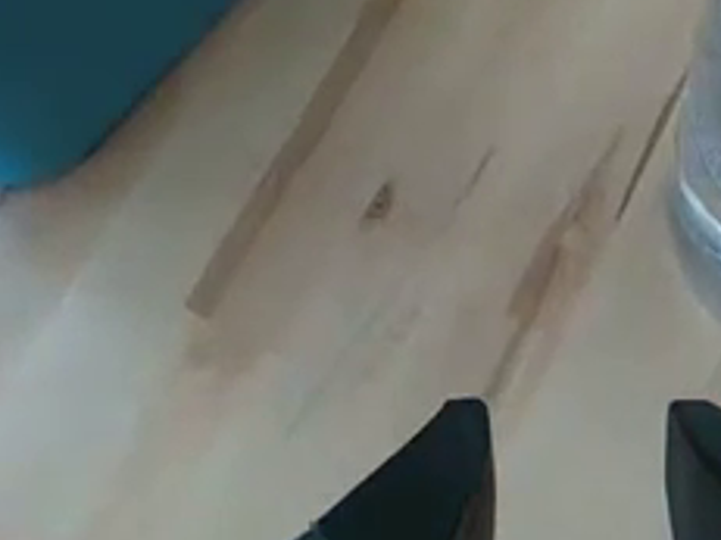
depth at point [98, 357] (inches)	15.2
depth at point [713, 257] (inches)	12.2
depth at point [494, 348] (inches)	14.1
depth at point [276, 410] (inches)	14.4
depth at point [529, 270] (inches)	14.4
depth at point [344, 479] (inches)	13.9
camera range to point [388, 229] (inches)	15.1
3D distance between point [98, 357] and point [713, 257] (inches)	8.8
